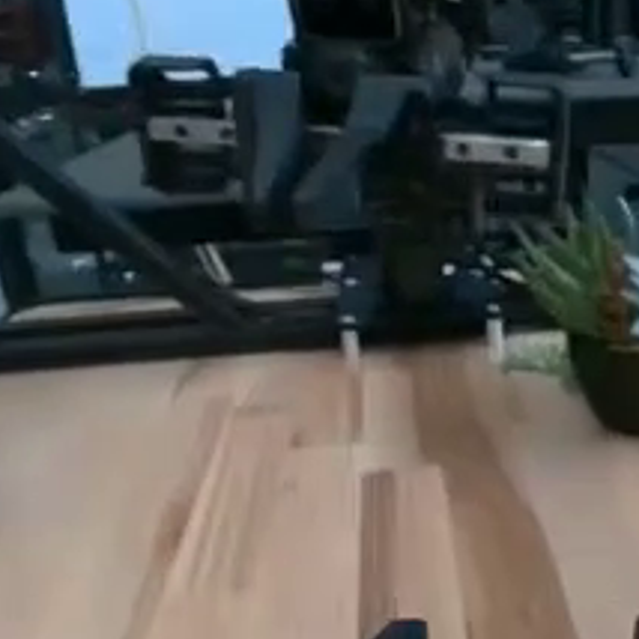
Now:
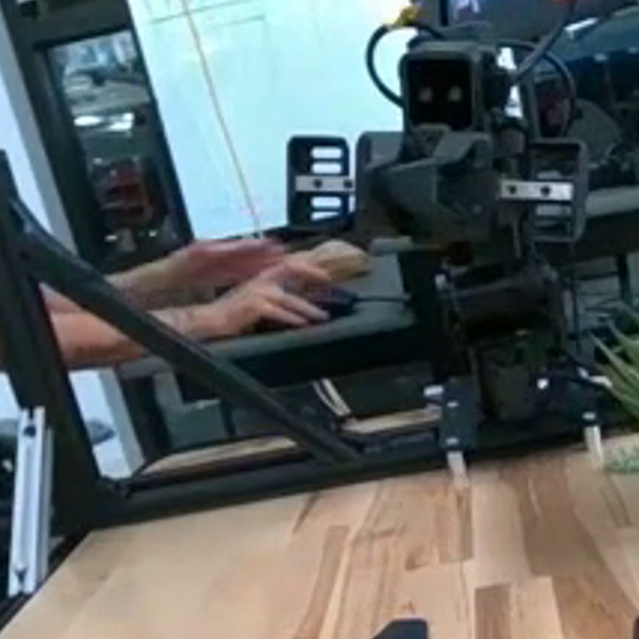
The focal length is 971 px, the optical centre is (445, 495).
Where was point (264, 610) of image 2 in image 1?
[134, 477]
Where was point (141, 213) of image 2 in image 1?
[22, 48]
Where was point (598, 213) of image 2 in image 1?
[521, 102]
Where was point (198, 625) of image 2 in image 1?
[60, 487]
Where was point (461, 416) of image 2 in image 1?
[359, 295]
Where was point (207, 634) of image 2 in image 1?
[70, 497]
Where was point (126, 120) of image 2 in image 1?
out of view
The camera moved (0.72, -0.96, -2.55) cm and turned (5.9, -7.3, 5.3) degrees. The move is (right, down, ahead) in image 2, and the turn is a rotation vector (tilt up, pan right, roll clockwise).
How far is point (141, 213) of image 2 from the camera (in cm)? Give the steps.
In image 1: (22, 48)
Lens distortion: small
Without the rotation = (22, 48) rotated by (-5.9, 7.3, -5.3) degrees = (144, 213)
Shift in x = 144 - 141 = 3 px, too small to triangulate
Depth ≈ 301.3 cm
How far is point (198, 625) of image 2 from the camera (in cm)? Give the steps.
In image 1: (60, 487)
Lens distortion: small
Without the rotation = (60, 487) rotated by (-5.9, 7.3, -5.3) degrees = (200, 614)
Shift in y = 614 - 625 = -11 px
Pixels from centre = 614 - 495 = 119 px
Depth = (focal length · move down - pixels from centre · move ahead) / shift = (971 · (-0.96) - 119 · (-2.55)) / (-11) = (-932.16 - (-303.45)) / (-11) = -628.71 / (-11) = 57.2 cm
